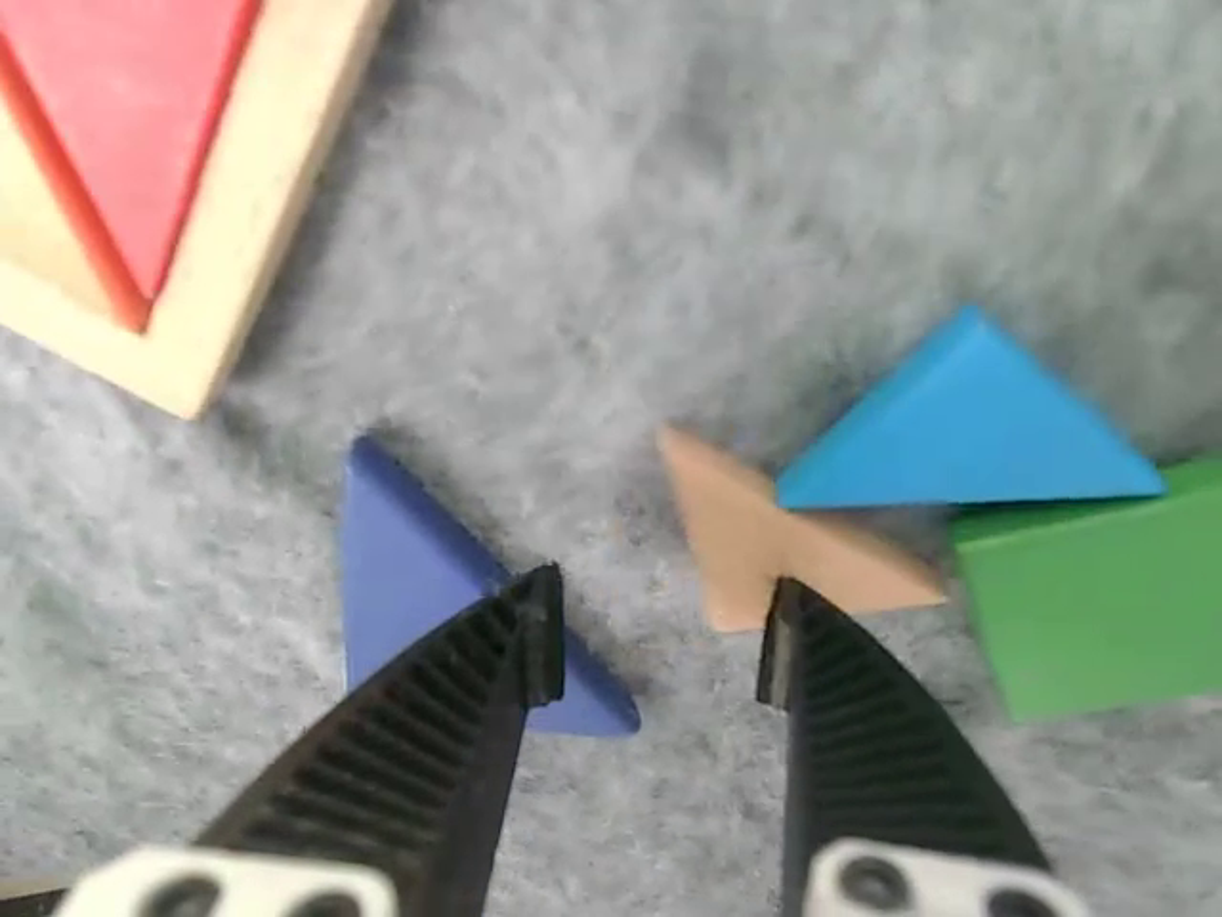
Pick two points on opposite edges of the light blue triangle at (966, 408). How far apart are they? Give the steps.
True size ≈ 2.5 cm
Edges: (963, 308), (970, 503)
Size in pixels = √((970 − 963)² + (503 − 308)²) = 195 px
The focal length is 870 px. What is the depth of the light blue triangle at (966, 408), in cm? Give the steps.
Distance = focal length × true size ÷ size in pixels = 870 × 2.5 ÷ 195 = 11.2 cm
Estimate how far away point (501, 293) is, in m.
0.11
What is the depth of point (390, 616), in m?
0.13
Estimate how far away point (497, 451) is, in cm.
12.3
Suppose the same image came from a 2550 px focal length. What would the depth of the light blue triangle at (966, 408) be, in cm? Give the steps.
Distance = focal length × true size ÷ size in pixels = 2550 × 2.5 ÷ 195 = 32.7 cm
